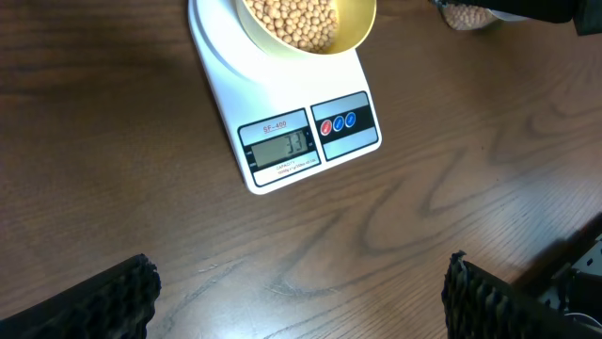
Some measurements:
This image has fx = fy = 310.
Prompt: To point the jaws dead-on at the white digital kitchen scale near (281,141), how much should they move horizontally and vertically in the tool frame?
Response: The alignment correction needed for the white digital kitchen scale near (281,141) in gripper coordinates is 0.020 m to the left and 0.027 m down.

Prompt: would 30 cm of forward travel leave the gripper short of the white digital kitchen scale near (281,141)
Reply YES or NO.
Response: NO

